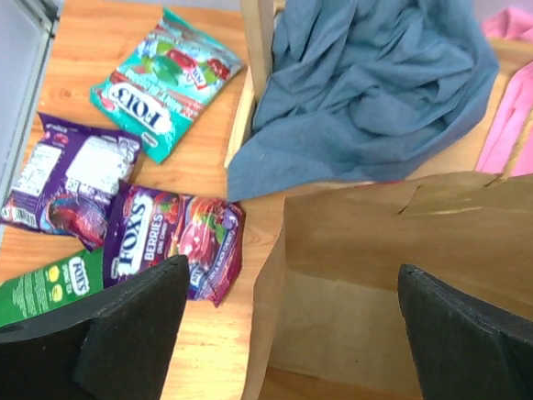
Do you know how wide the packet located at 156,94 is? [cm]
Approx. 16.7 centimeters

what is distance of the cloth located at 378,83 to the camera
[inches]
Approx. 15.6 inches

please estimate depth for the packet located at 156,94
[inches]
Approx. 17.6 inches

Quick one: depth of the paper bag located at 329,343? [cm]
Approx. 41.1 centimeters

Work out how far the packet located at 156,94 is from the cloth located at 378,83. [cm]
Approx. 27.1 centimeters

